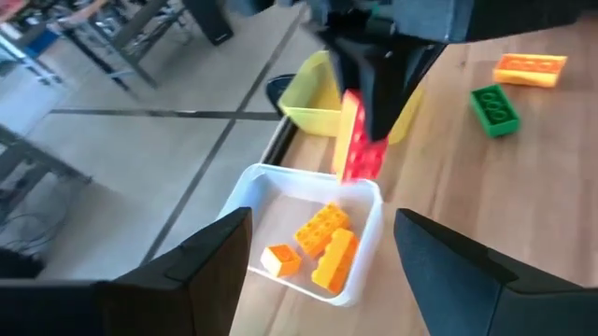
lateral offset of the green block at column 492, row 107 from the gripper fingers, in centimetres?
Right by 22 centimetres

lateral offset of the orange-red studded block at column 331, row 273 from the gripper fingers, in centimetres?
Right by 2 centimetres

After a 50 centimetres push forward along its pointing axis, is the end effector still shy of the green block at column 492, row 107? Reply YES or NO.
NO

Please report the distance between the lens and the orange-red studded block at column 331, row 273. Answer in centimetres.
31 centimetres

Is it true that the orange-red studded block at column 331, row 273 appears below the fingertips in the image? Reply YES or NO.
YES

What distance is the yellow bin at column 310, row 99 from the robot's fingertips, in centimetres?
42 centimetres

